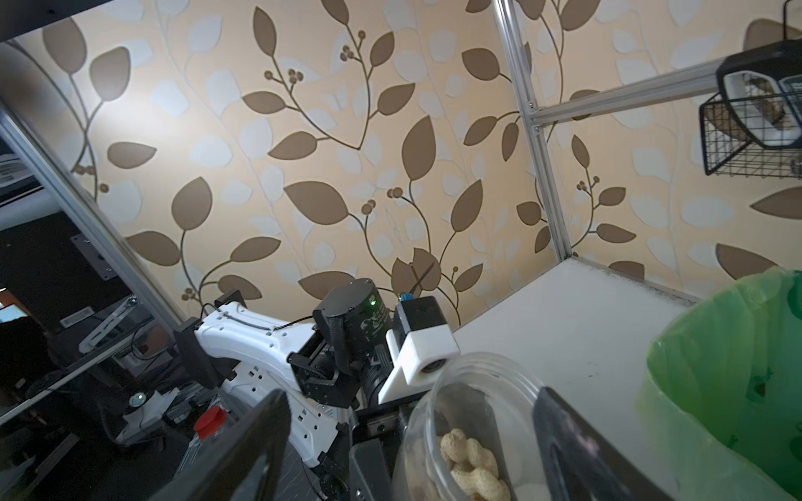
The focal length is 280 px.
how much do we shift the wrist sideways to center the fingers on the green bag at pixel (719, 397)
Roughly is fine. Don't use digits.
thirty-two centimetres to the right
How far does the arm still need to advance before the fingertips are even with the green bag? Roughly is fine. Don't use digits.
thirteen centimetres
